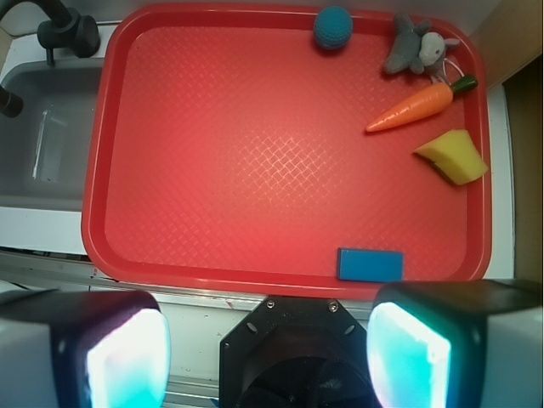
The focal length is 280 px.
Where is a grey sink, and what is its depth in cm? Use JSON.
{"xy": [42, 144], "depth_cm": 29.6}
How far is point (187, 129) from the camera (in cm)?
28.7
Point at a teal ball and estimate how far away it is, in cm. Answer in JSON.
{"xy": [334, 26], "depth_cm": 26.4}
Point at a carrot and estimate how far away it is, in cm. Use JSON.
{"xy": [415, 106], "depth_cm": 26.6}
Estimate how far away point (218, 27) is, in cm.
29.7
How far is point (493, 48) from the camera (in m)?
0.256
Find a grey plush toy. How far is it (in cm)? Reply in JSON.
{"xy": [416, 49], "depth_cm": 26.3}
